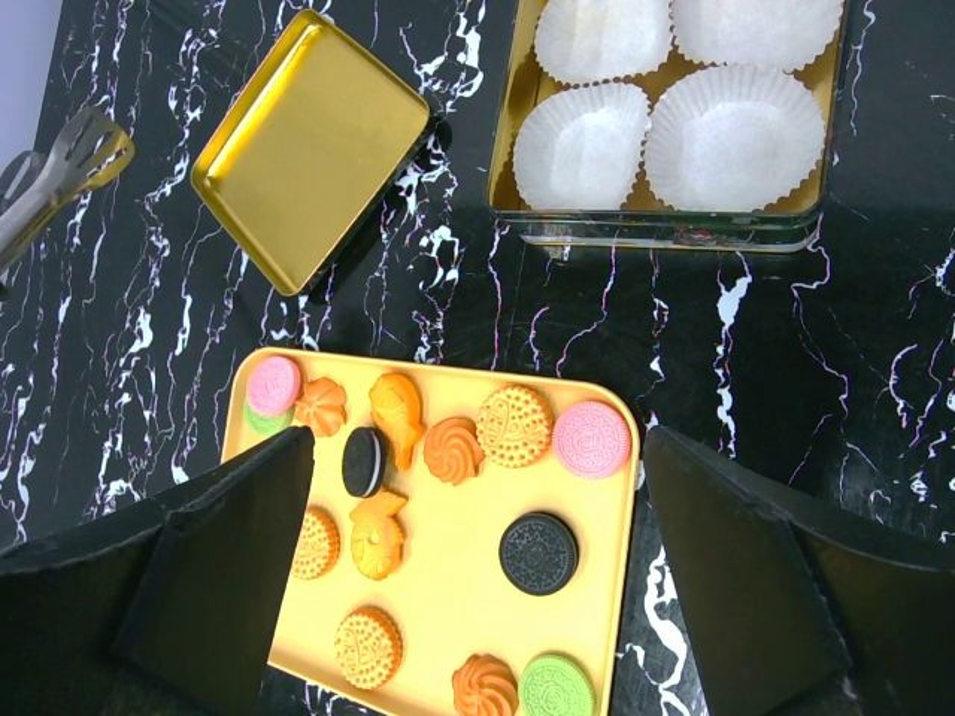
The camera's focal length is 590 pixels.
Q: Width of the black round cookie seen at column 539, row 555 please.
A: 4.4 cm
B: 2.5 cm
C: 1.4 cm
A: A
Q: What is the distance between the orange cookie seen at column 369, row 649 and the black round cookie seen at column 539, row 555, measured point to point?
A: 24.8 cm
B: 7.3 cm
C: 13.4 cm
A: C
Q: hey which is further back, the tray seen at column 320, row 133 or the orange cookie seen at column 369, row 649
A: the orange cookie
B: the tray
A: B
